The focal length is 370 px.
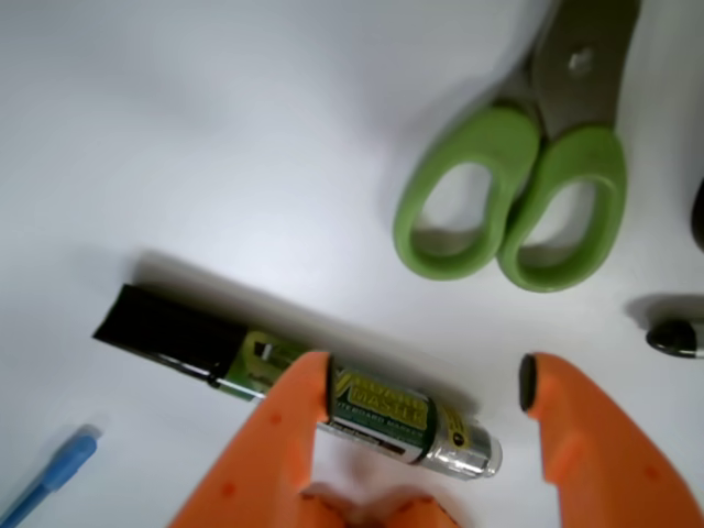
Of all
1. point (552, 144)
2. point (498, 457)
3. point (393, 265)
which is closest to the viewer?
point (552, 144)

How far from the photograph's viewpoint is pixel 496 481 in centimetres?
16.4

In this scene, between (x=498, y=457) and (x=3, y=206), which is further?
(x=498, y=457)

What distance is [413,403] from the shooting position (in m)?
0.119

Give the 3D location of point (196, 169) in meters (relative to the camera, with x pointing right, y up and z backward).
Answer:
(-0.040, 0.024, -0.089)

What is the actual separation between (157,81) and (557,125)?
0.271 feet

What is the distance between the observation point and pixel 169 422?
0.477ft

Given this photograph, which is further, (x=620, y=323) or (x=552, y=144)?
(x=620, y=323)

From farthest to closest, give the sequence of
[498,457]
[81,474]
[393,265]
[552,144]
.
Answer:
[81,474] > [498,457] > [393,265] > [552,144]

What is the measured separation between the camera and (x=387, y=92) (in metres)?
0.078

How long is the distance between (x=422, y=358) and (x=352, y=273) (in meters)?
0.040

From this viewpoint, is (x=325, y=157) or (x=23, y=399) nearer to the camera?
(x=325, y=157)

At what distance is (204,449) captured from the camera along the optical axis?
0.153 metres

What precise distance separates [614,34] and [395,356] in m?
0.096

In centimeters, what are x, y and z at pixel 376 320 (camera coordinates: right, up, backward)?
(0.4, -1.5, -11.3)

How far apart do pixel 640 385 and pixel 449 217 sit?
0.315 ft

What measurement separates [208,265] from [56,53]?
0.055 metres

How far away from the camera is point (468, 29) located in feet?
0.236

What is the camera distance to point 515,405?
0.133m

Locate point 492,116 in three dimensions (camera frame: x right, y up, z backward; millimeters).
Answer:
(25, 31, -75)

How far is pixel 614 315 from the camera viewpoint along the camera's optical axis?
11.0cm

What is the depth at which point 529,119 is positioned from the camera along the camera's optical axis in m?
0.075

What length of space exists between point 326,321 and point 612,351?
90 mm
